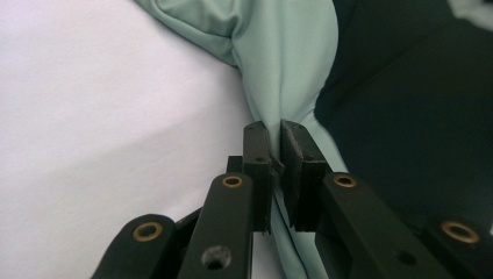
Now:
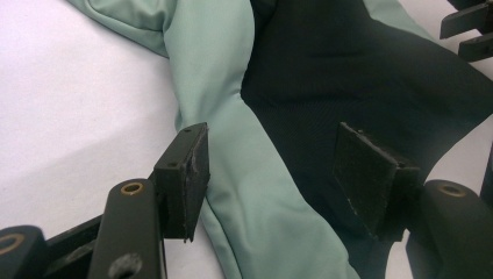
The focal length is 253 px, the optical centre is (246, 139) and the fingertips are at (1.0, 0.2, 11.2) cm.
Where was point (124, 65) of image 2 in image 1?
[187, 70]
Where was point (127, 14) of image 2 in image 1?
[195, 16]
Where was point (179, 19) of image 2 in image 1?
[258, 23]
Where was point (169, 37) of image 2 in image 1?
[242, 47]
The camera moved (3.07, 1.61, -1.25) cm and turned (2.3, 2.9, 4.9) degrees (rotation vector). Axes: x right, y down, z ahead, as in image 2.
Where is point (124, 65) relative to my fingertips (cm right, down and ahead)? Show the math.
In image 1: (187, 70)
Lens distortion: small
Without the rotation = (187, 70) rotated by (-2.3, -2.9, -4.9) degrees = (169, 86)
Shift in x = 169 - 124 = 45 px
Pixels from centre = 169 - 246 = -77 px
Depth = (focal length · move right - pixels from centre · move ahead) / shift = (253 · 3.07 - (-77) · (-1.25)) / 45 = (776.71 - 96.25) / 45 = 680.46 / 45 = 15.1 cm
Right of the camera = (x - centre x) · depth / focal length = (124 - 246) · 15.1 / 253 = -7.3 cm
Down from the camera = (y - centre y) · depth / focal length = (65 - 139) · 15.1 / 253 = -4.4 cm
Offset = (right, down, depth) - fingertips = (-7.3, -4.4, 15.1) - (1.0, 0.2, 11.2) = (-8.3, -4.6, 3.9) cm
Would the fingertips close on that exact spot? no
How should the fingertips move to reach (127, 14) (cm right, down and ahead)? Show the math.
In image 1: (195, 16)
Lens distortion: small
Without the rotation = (195, 16) rotated by (-2.3, -2.9, -4.9) degrees = (173, 32)
Shift in x = 173 - 127 = 46 px
Pixels from centre = 173 - 246 = -73 px
Depth = (focal length · move right - pixels from centre · move ahead) / shift = (253 · 3.07 - (-73) · (-1.25)) / 46 = (776.71 - 91.25) / 46 = 685.46 / 46 = 14.9 cm
Right of the camera ≈ -7.1 cm
Down from the camera ≈ -7.5 cm
Offset = (right, down, depth) - fingertips = (-7.1, -7.5, 14.9) - (1.0, 0.2, 11.2) = (-8.1, -7.7, 3.7) cm
Would the fingertips close on that exact spot? no
